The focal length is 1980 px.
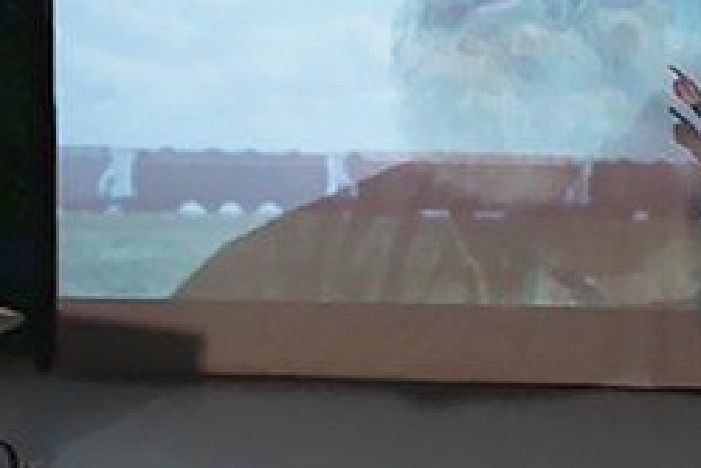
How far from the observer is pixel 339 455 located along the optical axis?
6121 millimetres

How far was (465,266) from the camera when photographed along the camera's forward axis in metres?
6.89

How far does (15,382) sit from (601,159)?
214 cm

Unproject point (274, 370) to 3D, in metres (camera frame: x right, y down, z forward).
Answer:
(-0.27, 0.48, 6.99)

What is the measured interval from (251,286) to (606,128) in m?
1.34

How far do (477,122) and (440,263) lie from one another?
1.65 ft

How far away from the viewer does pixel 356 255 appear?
22.6 ft

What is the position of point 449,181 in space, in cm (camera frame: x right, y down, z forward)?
(34, -18, 683)

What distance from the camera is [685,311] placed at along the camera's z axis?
22.6 feet

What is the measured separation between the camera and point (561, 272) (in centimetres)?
689

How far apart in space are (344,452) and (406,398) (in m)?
0.65

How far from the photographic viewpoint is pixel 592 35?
6.75 meters

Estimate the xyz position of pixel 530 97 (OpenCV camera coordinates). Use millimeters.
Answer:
(611, -465, 6787)

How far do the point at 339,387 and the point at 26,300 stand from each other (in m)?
1.13

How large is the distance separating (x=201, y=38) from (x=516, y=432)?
1.71m

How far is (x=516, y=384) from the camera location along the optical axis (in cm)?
694

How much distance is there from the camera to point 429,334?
6935 millimetres

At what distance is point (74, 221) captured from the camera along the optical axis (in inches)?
271
